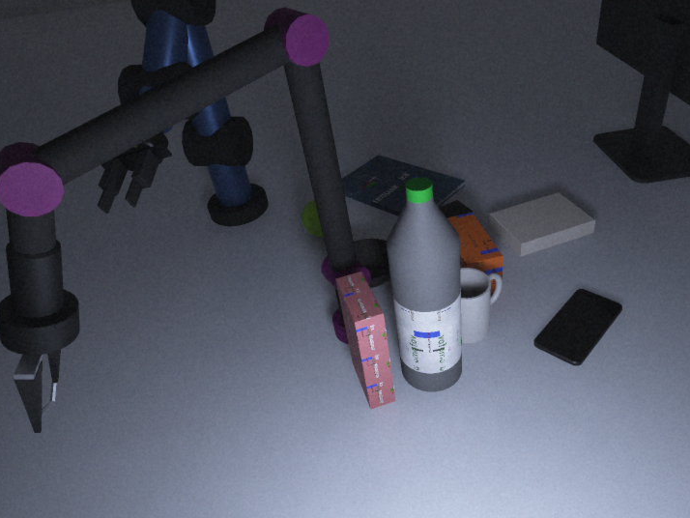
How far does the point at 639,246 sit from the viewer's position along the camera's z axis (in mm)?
930

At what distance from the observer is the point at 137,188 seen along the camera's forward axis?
2.753ft

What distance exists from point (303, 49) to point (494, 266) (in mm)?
466

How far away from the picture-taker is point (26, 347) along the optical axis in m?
0.55

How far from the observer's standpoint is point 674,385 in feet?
2.33

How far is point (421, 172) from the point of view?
3.975ft

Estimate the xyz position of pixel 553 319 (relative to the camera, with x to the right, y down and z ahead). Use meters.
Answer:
(0.317, 0.092, 0.818)

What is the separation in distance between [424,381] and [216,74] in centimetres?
47.3

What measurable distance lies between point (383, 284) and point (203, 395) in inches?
13.76

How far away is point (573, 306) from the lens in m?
0.83

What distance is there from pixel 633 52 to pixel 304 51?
0.91m

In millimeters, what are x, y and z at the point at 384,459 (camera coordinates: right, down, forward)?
(50, 254, 686)

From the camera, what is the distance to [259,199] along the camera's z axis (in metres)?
1.17

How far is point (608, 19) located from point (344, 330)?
0.99 m

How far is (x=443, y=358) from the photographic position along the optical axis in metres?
0.71

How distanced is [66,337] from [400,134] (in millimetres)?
1025

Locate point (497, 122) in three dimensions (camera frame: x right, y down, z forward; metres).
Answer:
(0.393, -0.353, 1.382)

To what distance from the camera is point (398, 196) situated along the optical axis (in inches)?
45.11
